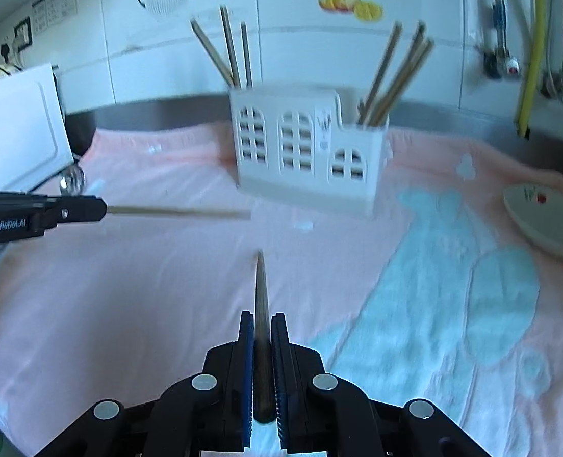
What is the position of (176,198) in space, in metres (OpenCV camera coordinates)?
(-0.144, -0.042, 0.414)

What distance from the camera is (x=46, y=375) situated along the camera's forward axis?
0.177 m

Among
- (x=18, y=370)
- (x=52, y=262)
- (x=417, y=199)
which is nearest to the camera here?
(x=18, y=370)

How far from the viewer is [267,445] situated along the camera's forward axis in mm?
154

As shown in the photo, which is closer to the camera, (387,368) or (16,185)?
(387,368)

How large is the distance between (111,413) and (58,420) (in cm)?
17.5

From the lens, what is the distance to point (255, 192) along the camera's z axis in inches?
16.54

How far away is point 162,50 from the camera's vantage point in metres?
0.485

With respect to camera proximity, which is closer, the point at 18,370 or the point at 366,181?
the point at 18,370

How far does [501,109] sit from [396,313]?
16.35 inches

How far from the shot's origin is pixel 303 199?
1.273 feet

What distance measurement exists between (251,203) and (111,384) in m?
0.274

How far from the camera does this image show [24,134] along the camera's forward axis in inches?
17.17

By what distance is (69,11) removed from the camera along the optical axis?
1.471ft

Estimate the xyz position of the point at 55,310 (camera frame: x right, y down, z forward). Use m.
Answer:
(-0.217, 0.077, 0.238)

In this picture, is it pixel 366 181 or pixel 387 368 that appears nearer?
pixel 387 368

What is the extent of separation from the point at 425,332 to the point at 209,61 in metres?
0.516

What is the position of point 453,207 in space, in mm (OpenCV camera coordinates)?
(240, -31, 390)

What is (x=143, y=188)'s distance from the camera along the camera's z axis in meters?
0.443

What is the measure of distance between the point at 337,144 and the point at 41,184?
1.895 ft

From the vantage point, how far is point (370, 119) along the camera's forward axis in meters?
0.308

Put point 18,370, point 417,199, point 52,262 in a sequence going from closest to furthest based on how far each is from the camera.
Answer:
point 18,370 → point 52,262 → point 417,199

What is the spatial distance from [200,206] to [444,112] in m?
0.391
